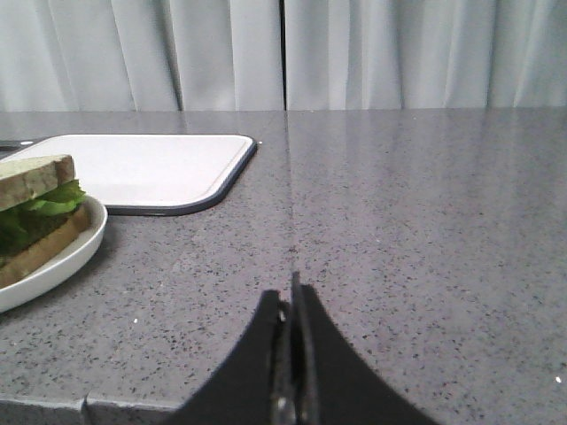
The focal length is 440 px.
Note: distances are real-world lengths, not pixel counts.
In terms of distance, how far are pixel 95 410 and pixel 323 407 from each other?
0.626 ft

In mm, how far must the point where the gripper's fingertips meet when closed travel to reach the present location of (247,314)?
154

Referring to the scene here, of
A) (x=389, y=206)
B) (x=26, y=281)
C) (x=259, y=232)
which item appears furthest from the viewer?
(x=389, y=206)

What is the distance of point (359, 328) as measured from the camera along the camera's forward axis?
0.819 ft

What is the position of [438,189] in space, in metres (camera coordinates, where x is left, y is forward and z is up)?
(-0.154, 0.427, 0.013)

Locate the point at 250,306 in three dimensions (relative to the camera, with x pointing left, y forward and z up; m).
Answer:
(0.019, 0.271, -0.065)

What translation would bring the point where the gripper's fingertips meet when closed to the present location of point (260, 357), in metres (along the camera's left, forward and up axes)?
(0.007, -0.037, 0.004)

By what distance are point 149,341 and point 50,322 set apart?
68 mm

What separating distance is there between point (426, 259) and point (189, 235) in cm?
18.7

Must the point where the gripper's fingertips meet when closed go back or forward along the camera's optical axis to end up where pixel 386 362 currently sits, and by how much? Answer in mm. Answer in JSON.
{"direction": "forward", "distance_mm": 109}

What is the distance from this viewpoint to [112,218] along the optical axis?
0.400 metres

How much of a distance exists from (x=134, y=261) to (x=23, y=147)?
38.6 cm

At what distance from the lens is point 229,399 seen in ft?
0.221

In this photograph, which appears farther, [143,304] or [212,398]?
[143,304]

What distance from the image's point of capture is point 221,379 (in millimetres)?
73

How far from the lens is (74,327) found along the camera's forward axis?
0.859 ft

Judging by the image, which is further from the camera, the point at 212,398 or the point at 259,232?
the point at 259,232

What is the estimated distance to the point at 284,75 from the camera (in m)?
0.771

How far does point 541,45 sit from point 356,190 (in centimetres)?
45.4

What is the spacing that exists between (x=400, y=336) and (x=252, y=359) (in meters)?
0.183

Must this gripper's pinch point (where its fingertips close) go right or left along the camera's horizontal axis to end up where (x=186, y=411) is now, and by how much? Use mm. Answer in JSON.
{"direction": "left", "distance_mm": 17}

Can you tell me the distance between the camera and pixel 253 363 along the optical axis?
7.8cm

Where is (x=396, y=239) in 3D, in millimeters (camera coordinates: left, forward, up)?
(-90, 340, -29)

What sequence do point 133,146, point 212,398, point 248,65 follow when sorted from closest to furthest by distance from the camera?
point 212,398
point 133,146
point 248,65

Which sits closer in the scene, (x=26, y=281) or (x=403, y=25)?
(x=26, y=281)

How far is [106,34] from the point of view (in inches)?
30.35

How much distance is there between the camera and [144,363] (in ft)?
0.761
